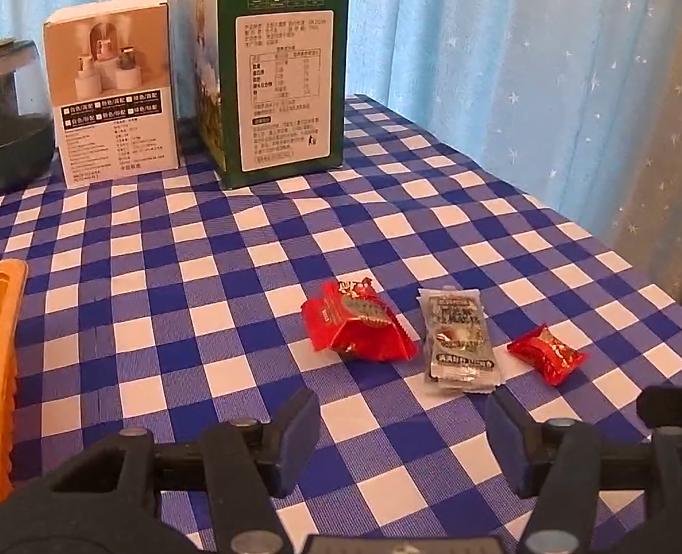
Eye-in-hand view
What distance is the point at (253, 528) from the camera at? Answer in meters. Answer in JSON.
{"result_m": 0.065}
Which object has the greater depth, the point at (565, 313) or the point at (604, 44)? Answer in JSON.
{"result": "point at (604, 44)"}
How far does the point at (117, 460) sit from the point at (604, 44)? Answer in meters. Answer in JSON.
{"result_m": 0.973}
From the camera, how far is the point at (378, 359)? Answer in meters. Answer in JSON.
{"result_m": 0.309}
How far back from the lens is the point at (73, 266)? Answer in meters. Answer in JSON.
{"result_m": 0.377}
